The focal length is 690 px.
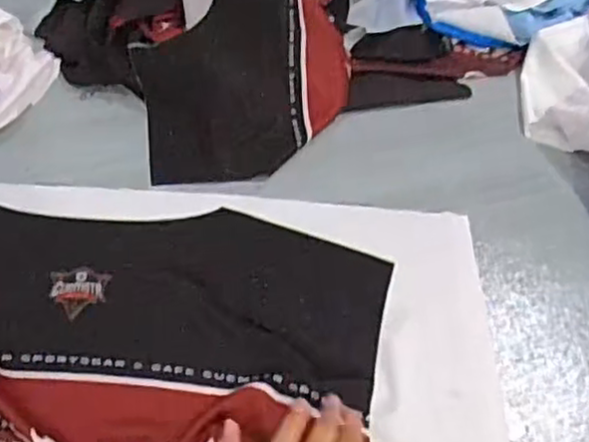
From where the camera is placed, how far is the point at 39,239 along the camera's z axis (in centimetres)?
51.2

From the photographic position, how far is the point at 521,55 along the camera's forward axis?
0.73 metres

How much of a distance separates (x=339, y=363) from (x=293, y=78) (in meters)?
0.28

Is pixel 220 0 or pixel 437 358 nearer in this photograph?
pixel 437 358

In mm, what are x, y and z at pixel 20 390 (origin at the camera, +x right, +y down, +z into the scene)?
(-173, 107, 430)

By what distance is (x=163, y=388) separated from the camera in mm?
449

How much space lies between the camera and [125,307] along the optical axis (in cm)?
48.6

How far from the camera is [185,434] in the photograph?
1.402 ft

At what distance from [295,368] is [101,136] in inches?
10.80

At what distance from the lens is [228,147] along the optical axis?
601mm

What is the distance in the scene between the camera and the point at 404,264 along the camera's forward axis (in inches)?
21.20

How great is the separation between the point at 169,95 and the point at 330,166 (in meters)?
0.16

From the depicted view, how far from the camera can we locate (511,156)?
2.121ft

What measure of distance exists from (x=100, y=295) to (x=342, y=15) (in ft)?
1.31

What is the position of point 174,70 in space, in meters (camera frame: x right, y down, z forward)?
(-0.111, -0.139, 0.625)

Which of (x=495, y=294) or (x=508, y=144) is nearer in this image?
(x=495, y=294)

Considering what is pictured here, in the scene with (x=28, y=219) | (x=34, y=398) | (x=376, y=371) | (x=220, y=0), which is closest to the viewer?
(x=34, y=398)

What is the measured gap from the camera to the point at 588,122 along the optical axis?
62.3 cm

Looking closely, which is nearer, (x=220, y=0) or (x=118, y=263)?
(x=118, y=263)

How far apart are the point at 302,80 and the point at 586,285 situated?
29.7 centimetres

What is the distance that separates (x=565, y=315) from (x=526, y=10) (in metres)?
0.42

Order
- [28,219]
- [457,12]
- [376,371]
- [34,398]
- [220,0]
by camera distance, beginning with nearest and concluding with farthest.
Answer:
[34,398] → [376,371] → [28,219] → [220,0] → [457,12]

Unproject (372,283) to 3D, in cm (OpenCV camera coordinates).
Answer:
(5.8, 4.7, 52.7)
